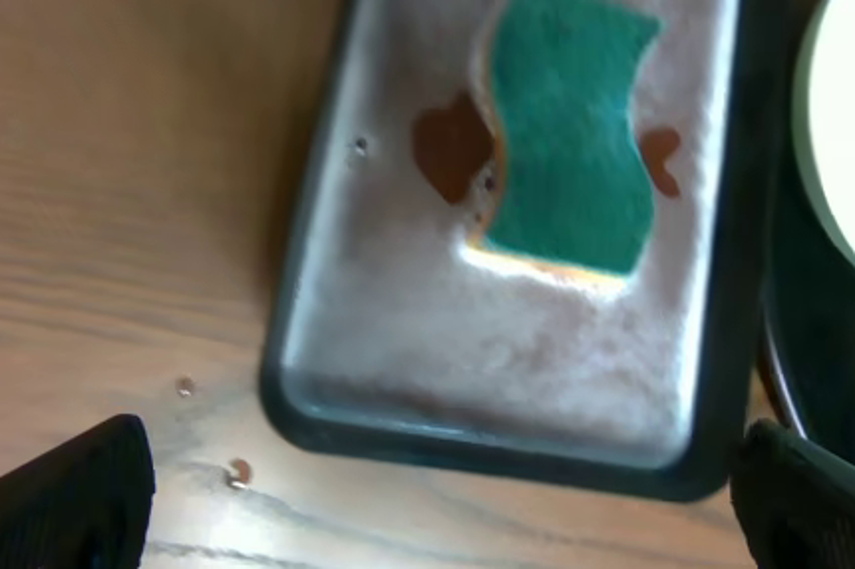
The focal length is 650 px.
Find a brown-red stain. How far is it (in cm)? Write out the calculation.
Pixel: (444, 150)
Edges: (431, 109), (471, 180)
Apparent size = √((471 - 431)² + (180 - 109)²) = 81 px
Actual size ≈ 3.4 cm
Distance from the camera = focal length · actual size / apparent size = 650 · 3.4 / 81 = 27.3 cm
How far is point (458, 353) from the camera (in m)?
0.262
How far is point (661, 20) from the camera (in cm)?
30.0
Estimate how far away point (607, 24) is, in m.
0.269
